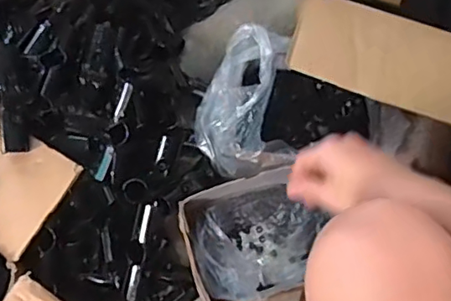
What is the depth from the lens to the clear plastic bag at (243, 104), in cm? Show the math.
Edges: (238, 27), (247, 177)
Real span across the line of sight: about 20.5 cm
Apparent span = sqrt((247 - 238)^2 + (177 - 27)^2) = 150 px
Focal length: about 560 px
Distance = focal length * real span / apparent span = 560 * 20.5 / 150 = 76.5 cm
